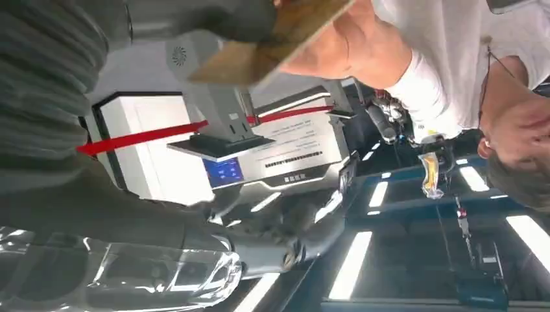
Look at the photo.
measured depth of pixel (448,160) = 1.58 metres
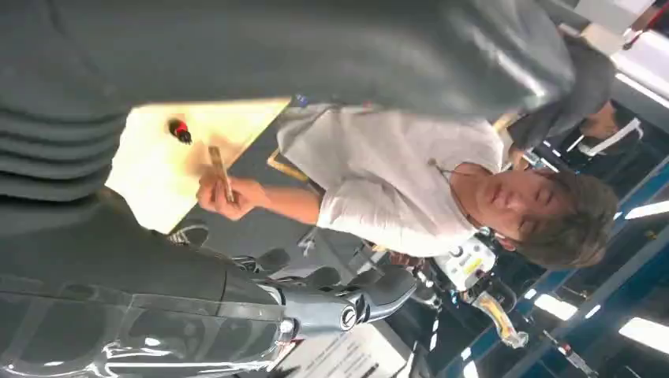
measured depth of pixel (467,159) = 0.84 metres
